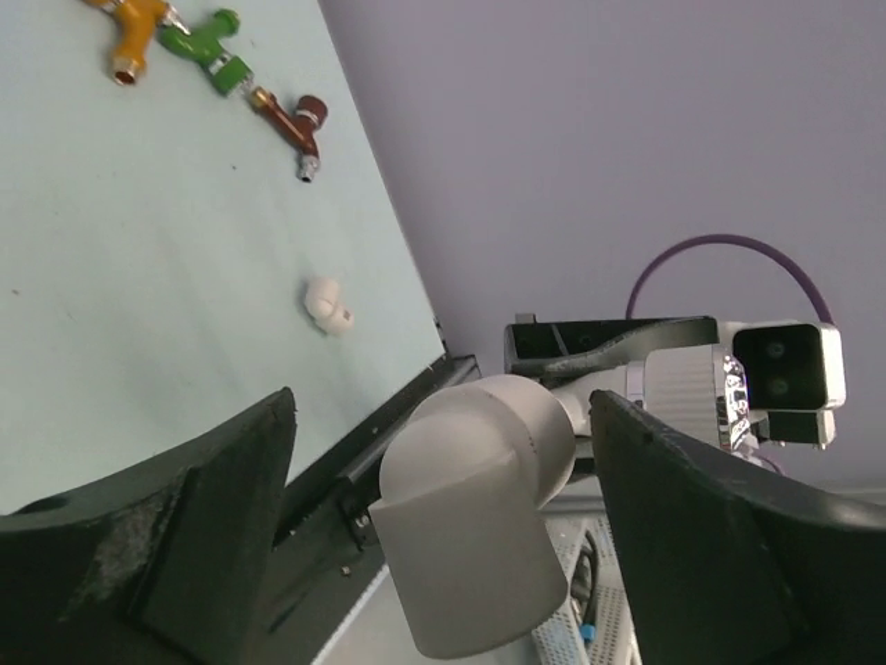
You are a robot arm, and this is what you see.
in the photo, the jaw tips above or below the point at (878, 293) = below
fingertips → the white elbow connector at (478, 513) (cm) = 5
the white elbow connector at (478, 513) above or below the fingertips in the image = below
